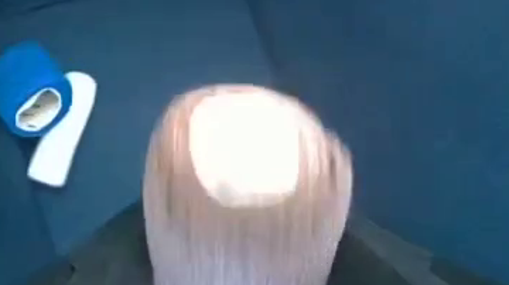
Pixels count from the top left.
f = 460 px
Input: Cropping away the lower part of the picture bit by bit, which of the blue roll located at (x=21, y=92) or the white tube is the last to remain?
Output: The blue roll
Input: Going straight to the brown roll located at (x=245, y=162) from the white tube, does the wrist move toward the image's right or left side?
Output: Right
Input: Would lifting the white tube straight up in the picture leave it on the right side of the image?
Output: No
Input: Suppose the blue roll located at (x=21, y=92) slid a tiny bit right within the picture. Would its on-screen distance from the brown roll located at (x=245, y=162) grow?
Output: No
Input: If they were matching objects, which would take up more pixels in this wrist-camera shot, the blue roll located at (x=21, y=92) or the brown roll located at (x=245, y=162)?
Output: The brown roll
